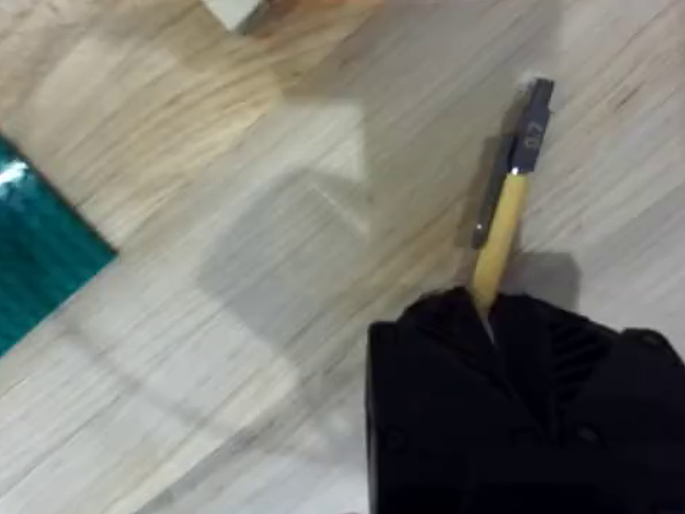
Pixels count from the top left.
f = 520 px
spatial distance the yellow pen at <505, 215> to the point at <507, 228> - 0.005 m
the yellow pen at <505, 215> z-depth - 0.202 m
the point at <196, 143> depth value - 0.197 m
the point at <135, 292> / the point at <541, 56> distance - 0.179 m
straight-line distance the point at <572, 223> to the point at <196, 143> - 0.147 m
sensor-to-point at <135, 292> distance - 0.213 m
